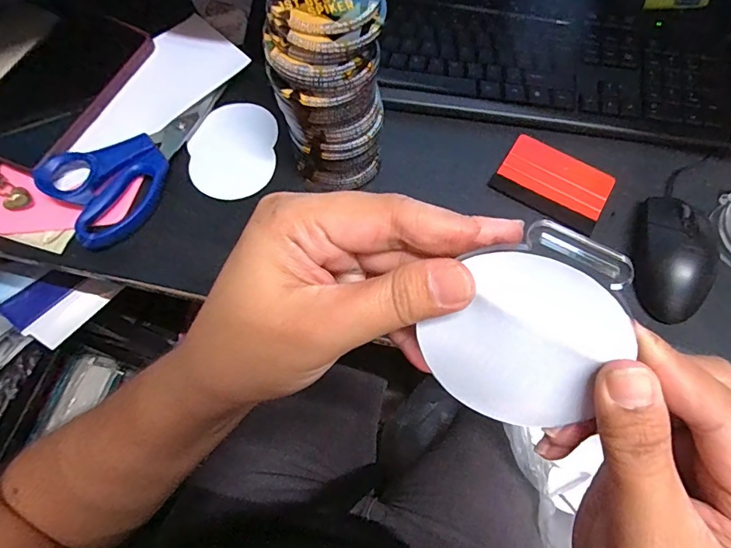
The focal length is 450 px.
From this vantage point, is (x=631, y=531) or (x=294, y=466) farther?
(x=294, y=466)

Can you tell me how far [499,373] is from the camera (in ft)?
0.53

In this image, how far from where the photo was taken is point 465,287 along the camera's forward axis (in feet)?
0.46

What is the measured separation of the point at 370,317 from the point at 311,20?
231mm

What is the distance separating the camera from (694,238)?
1.129 feet

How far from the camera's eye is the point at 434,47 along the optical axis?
43.8 cm

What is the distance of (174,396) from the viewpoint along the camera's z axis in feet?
0.61

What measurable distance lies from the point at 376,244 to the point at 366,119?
21.8cm

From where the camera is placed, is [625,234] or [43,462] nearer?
[43,462]

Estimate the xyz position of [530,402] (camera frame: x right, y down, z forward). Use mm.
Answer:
(63, 48, 163)

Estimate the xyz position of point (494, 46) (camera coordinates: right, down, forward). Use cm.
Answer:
(12.9, -22.7, 43.4)

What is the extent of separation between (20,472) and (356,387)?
0.40 meters

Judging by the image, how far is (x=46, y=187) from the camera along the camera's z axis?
38.5cm

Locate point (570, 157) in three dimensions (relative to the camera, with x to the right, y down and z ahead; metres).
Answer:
(0.198, -0.112, 0.411)

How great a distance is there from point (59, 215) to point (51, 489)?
0.23m

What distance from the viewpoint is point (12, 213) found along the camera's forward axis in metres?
0.40

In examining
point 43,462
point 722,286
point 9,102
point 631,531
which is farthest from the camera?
point 9,102

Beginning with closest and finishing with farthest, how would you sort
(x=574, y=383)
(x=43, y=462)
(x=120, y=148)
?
(x=574, y=383)
(x=43, y=462)
(x=120, y=148)

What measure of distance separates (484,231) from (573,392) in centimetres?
6.7

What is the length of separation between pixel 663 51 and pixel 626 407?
1.493 ft

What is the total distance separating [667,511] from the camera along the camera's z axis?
126 mm

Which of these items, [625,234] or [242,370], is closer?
[242,370]

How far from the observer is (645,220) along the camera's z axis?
14.19 inches
